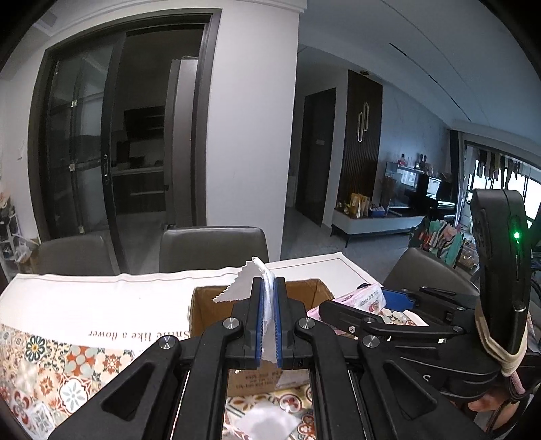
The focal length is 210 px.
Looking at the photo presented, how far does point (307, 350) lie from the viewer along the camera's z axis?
6.5 cm

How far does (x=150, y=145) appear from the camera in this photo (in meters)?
2.812

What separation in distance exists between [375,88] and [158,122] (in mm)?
3255

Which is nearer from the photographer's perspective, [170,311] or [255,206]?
[170,311]

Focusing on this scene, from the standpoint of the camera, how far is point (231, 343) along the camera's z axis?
0.228 ft

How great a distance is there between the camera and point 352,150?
2359 millimetres

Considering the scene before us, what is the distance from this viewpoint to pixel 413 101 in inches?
91.88

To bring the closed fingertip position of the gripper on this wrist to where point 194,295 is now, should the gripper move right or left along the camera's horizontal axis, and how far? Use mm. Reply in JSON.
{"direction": "left", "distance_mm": 118}

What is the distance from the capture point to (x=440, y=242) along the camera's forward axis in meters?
1.064

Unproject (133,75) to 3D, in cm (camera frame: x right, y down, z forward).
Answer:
(-214.2, -246.2, 207.5)

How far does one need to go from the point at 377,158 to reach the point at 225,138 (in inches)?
90.44

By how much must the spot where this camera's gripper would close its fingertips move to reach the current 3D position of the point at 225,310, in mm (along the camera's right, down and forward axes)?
(-77, 110, 223)

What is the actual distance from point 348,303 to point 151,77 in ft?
12.140

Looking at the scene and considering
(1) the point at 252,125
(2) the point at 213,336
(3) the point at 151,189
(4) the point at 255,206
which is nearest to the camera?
(2) the point at 213,336

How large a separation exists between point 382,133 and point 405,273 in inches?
103.85

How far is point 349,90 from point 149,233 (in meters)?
3.102

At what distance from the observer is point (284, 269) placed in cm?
67.0

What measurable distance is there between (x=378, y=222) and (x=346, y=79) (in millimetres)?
1913

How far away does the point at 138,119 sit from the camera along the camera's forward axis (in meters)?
2.482

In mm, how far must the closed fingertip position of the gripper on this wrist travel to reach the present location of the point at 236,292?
52

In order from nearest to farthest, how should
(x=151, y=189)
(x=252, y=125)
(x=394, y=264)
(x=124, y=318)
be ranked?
(x=124, y=318) < (x=252, y=125) < (x=394, y=264) < (x=151, y=189)

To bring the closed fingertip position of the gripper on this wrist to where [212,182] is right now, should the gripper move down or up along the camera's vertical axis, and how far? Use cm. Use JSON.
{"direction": "up", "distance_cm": 34.9}

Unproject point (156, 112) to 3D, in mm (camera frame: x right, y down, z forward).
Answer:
(-1745, -1848, 2535)

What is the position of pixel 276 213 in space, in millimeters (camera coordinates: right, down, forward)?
(64, -125, 1548)

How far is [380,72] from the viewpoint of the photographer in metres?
1.797

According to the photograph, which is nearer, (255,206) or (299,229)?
(255,206)

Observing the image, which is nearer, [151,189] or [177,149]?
[177,149]
